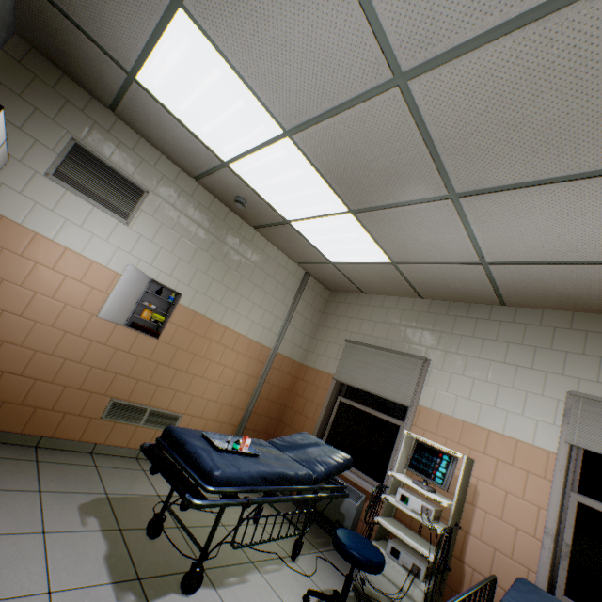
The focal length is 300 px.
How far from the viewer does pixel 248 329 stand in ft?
14.8

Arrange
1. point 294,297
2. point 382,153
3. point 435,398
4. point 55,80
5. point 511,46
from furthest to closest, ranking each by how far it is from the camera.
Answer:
1. point 294,297
2. point 435,398
3. point 55,80
4. point 382,153
5. point 511,46

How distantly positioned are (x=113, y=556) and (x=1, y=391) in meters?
1.85

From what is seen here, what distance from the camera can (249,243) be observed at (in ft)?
14.4

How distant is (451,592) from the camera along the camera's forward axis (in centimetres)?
282

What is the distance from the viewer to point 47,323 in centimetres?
292

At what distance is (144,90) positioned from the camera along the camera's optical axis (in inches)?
104

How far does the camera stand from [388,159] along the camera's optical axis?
2.28 m

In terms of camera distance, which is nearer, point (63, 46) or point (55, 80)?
point (63, 46)

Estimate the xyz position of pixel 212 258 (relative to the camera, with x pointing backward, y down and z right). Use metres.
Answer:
(-4.01, -0.57, -1.18)

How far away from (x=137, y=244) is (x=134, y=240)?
0.18ft

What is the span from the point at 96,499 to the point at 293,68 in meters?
3.63

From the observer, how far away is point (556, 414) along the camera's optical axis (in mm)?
2910

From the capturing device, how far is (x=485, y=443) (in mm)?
3154

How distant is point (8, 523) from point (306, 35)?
353 cm

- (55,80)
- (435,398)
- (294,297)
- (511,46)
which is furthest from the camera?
(294,297)

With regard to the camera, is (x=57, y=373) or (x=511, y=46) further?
(x=57, y=373)

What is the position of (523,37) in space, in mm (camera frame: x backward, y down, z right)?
(-1349, -1182, 997)

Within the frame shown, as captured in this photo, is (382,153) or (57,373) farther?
(57,373)

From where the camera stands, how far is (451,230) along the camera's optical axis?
2.74 m

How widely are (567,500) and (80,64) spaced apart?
5.78 meters

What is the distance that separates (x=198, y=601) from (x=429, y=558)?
1806 millimetres

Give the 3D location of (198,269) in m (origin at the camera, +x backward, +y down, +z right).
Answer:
(-3.90, -0.41, -1.33)
